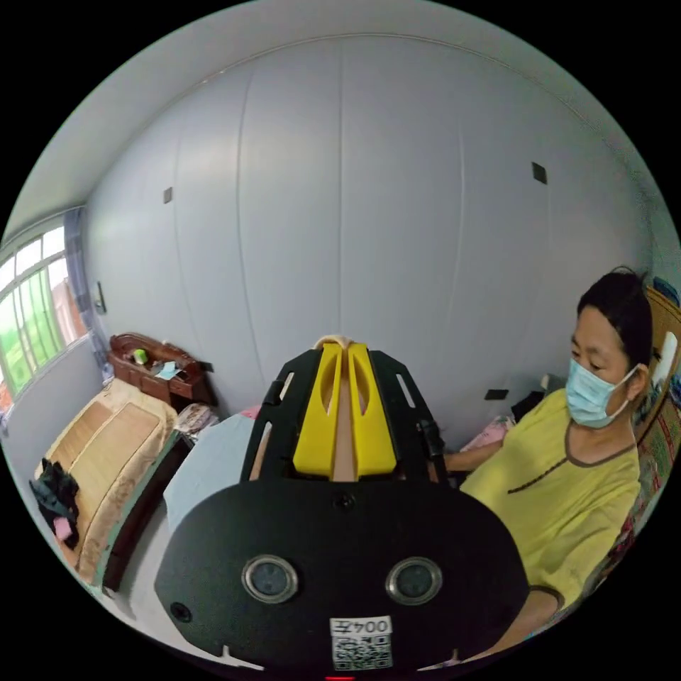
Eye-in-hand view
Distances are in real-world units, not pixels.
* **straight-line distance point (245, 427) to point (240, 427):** 4.4 centimeters
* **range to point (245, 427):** 117.6 centimeters
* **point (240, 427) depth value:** 118.2 centimeters
